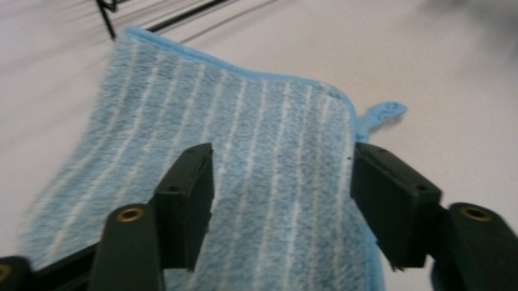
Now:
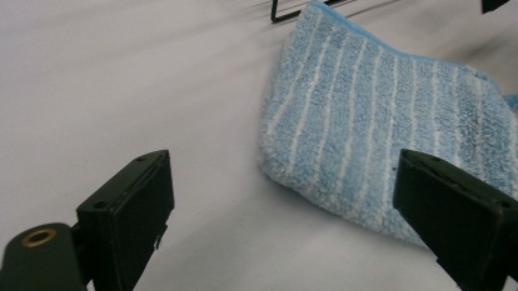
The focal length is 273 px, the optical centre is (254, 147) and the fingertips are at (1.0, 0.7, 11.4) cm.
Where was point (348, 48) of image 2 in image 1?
[182, 77]
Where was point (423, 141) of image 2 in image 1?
[257, 191]
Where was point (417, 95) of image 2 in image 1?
[261, 128]
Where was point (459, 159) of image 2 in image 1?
[299, 207]
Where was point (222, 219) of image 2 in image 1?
out of view
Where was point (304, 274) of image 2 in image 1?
out of view
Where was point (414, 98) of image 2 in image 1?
[257, 132]
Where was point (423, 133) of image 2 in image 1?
[258, 179]
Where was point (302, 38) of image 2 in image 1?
[113, 76]
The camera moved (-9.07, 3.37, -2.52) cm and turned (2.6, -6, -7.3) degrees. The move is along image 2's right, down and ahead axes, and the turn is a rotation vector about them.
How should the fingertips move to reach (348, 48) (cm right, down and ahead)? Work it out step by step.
Match in image 1: (182, 77)
Lens distortion: small
Corrected for the turn = (182, 77) rotated by (-2.6, 6, 7.3) degrees = (221, 85)
Parallax in x = 221 − 348 = -127 px
Pixels from centre = 221 − 254 = -33 px
Depth = (focal length × move right − pixels from centre × move ahead) / parallax = (273 × (-9.07) − (-33) × (-2.52)) / (-127) = (-2476.11 − 83.16) / (-127) = -2559.27 / (-127) = 20.2 cm
Right of the camera = (x − centre x) × depth / focal length = (348 − 254) × 20.2 / 273 = 7.0 cm
Down from the camera = (y − centre y) × depth / focal length = (48 − 147) × 20.2 / 273 = -7.3 cm
From the fingertips = (right, down, depth) − fingertips = (7.0, -7.3, 20.2) − (1.0, 0.7, 11.4) = (6.0, -8.0, 8.8) cm
Is that point where the fingertips would close? no
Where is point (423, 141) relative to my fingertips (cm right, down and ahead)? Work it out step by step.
Match in image 1: (257, 191)
Lens distortion: small
Corrected for the turn = (257, 191) rotated by (-2.6, 6, 7.3) degrees = (279, 206)
Parallax in x = 279 − 423 = -144 px
Pixels from centre = 279 − 254 = 25 px
Depth = (focal length × move right − pixels from centre × move ahead) / parallax = (273 × (-9.07) − 25 × (-2.52)) / (-144) = (-2476.11 − (-63)) / (-144) = -2413.11 / (-144) = 16.8 cm
Right of the camera = (x − centre x) × depth / focal length = (423 − 254) × 16.8 / 273 = 10.4 cm
Down from the camera = (y − centre y) × depth / focal length = (141 − 147) × 16.8 / 273 = -0.4 cm
From the fingertips = (right, down, depth) − fingertips = (10.4, -0.4, 16.8) − (1.0, 0.7, 11.4) = (9.4, -1.1, 5.4) cm
Is that point where the fingertips would close? no
